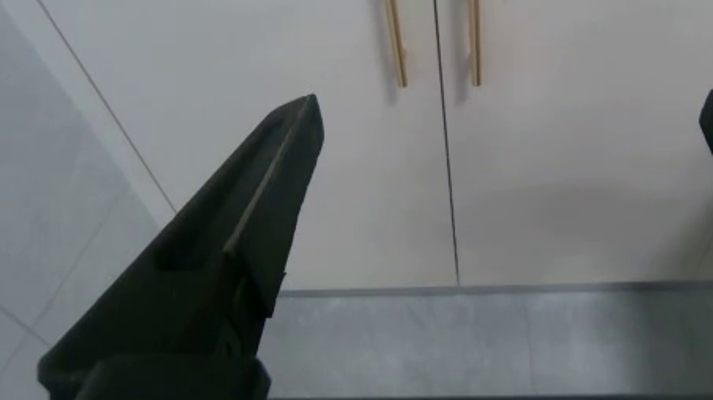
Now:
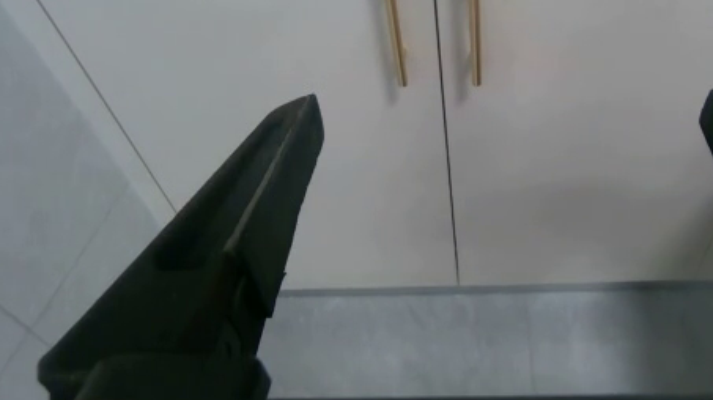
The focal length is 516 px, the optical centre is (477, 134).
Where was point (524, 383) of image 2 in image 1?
[524, 384]
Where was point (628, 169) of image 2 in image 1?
[628, 169]
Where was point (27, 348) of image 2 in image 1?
[27, 348]
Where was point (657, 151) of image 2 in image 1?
[656, 152]
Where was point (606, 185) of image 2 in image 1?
[606, 185]
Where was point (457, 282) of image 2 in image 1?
[457, 283]
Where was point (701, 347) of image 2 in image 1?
[700, 347]
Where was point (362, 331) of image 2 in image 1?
[362, 332]
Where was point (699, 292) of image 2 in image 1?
[699, 292]
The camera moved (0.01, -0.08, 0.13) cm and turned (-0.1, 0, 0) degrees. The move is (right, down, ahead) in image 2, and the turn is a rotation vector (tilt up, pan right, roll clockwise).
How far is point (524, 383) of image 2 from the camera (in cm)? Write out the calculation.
In image 1: (524, 384)
Lens distortion: small
With the camera's turn undone = (524, 384) rotated by (0.1, 0, 0) degrees = (524, 383)
Parallax in x = 524 - 524 = 0 px, too small to triangulate
Estimated depth ≈ 90.5 cm
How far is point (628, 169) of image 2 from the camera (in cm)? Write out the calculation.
In image 1: (628, 169)
Lens distortion: small
With the camera's turn undone = (628, 169) rotated by (0.1, 0, 0) degrees = (628, 168)
Parallax in y = 168 - 169 = -1 px, too small to triangulate
Estimated depth ≈ 71.5 cm
